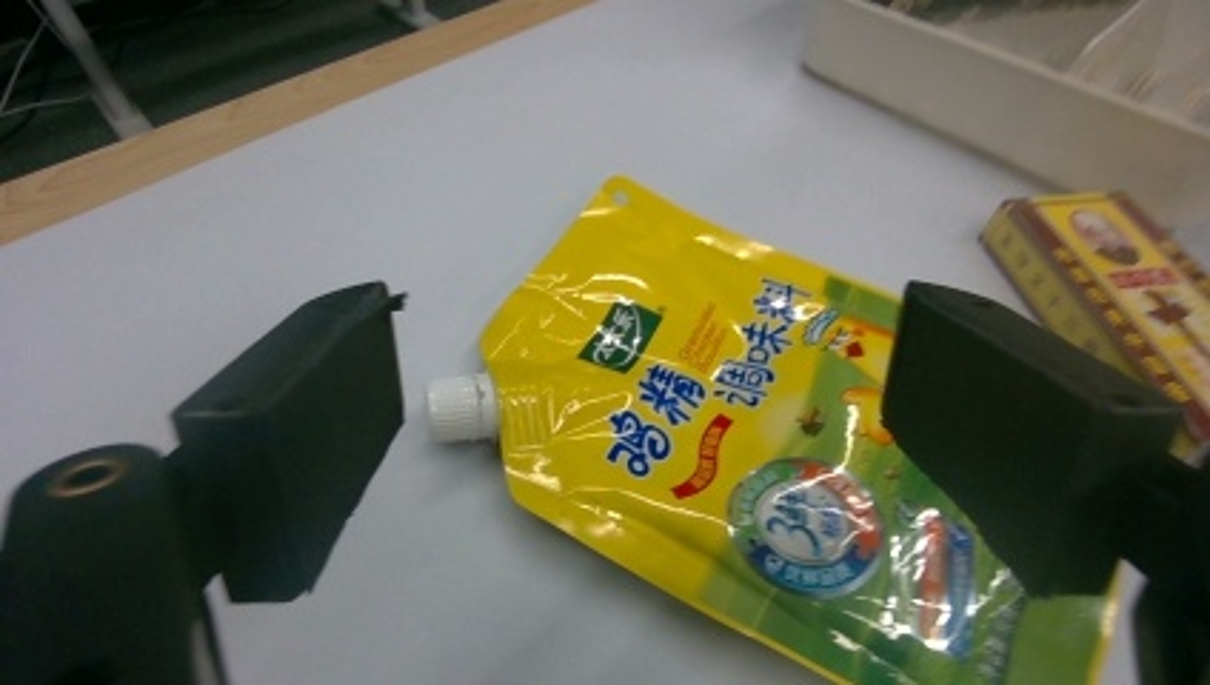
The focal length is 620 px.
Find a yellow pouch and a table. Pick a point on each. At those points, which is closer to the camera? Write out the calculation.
Yellow pouch: at (757, 472), depth: about 18.8 cm
Table: at (286, 215), depth: about 26.8 cm
Depths: 18.8 < 26.8
Closer to the camera: yellow pouch
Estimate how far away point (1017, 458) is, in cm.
7.6
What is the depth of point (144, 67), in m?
1.497
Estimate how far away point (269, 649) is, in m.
0.164
